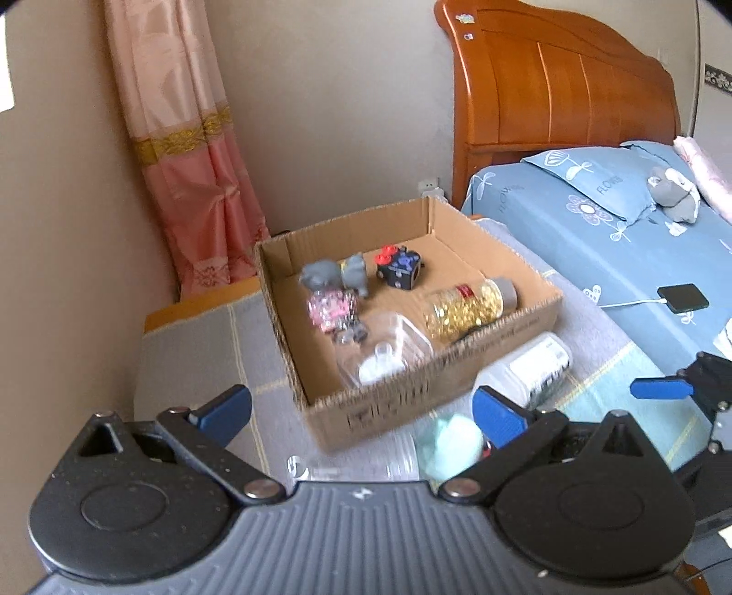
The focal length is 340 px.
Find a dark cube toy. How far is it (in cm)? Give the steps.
Location: (397, 265)
Opposite edges: (376, 256), (418, 275)
Span in the image = sqrt((418 - 376)^2 + (275 - 256)^2) = 46 px
True span ≈ 5.3 cm
Depth = focal length * true span / span in the image = 340 * 5.3 / 46 = 39.2 cm
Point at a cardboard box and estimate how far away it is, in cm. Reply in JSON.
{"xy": [458, 252], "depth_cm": 43.3}
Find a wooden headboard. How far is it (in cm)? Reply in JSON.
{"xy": [542, 79], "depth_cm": 85.6}
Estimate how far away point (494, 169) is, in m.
0.954
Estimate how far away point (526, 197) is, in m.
0.816
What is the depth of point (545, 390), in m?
0.247
